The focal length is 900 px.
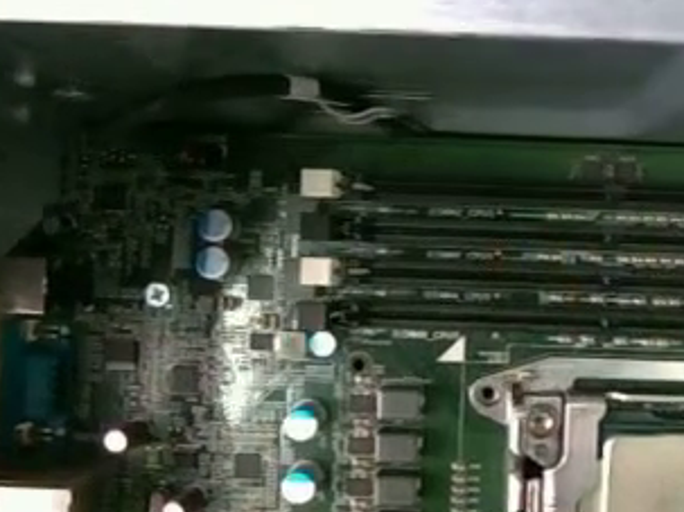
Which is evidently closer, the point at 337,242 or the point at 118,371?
the point at 337,242

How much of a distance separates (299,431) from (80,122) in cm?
8.6

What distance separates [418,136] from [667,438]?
0.094 meters

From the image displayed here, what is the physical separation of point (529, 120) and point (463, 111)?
15 millimetres

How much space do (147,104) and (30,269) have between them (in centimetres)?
4.8

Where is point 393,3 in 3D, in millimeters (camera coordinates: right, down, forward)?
(4, -21, 72)

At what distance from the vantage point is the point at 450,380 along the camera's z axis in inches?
8.66

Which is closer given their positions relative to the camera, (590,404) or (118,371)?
(590,404)

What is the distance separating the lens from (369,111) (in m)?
0.200

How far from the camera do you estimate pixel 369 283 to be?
218 mm

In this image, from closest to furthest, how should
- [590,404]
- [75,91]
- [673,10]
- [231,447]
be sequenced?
1. [673,10]
2. [75,91]
3. [590,404]
4. [231,447]

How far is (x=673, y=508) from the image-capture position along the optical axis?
0.673ft

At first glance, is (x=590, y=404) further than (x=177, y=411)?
No

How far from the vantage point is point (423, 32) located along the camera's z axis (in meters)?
0.072

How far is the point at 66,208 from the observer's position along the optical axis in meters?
0.232

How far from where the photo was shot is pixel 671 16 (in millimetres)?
69

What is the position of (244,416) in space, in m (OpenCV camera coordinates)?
(-0.023, 0.039, 0.227)

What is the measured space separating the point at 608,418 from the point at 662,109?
0.264ft

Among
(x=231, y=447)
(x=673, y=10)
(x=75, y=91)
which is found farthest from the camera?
(x=231, y=447)

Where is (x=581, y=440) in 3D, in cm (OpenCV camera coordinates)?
(5.7, 4.4, 20.8)

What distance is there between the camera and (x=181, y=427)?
0.229m

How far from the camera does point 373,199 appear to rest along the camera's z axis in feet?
0.715
